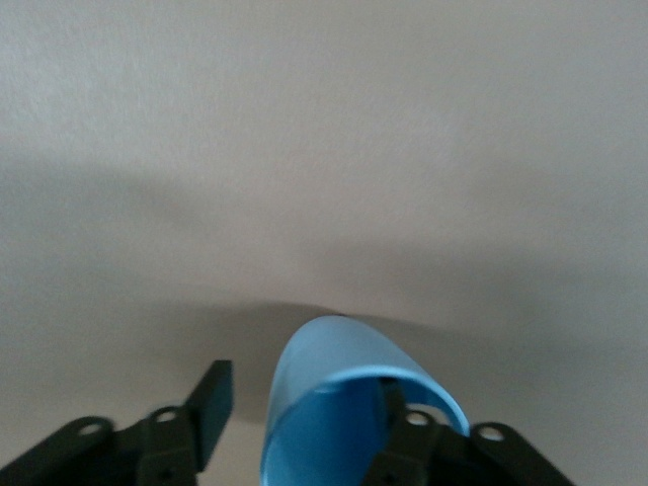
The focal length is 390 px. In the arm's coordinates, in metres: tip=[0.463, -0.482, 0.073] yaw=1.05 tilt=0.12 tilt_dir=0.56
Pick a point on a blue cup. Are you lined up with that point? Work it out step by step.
Blue cup: pixel (327, 429)
Where the gripper would land: (298, 348)
Gap right in the image ≈ 0.014 m
Gap up in the image ≈ -0.044 m
Image right, in the arm's axes = (cos(yaw), sin(yaw)) = (cos(1.05), sin(1.05)) = (0.498, 0.867)
Image up, in the arm's axes = (-sin(yaw), cos(yaw)) = (-0.867, 0.498)
Move = gap right · image right + gap up · image up = 0.014 · (0.498, 0.867) + (-0.044) · (-0.867, 0.498) = (0.045, -0.010) m
New position = tip + move = (0.463, -0.482) + (0.045, -0.010) = (0.508, -0.492) m
Length of the move = √(0.045² + (-0.010)²) = 0.046 m
Lined up (within 0.02 m)? 0.046 ≥ 0.02, so no
